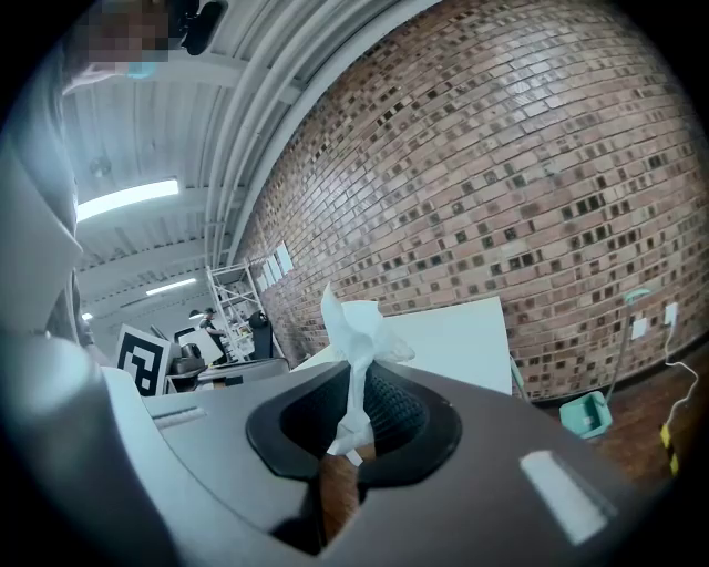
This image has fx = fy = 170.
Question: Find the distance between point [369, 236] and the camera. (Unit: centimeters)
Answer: 92.1 cm.

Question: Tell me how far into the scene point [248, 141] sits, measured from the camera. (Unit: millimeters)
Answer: 1108 mm.

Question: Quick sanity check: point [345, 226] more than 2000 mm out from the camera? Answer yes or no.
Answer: No.

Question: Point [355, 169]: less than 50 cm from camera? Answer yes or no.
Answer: No.

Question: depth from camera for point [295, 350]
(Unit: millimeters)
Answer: 2042 mm.

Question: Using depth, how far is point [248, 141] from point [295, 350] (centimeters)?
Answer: 242.2 cm.

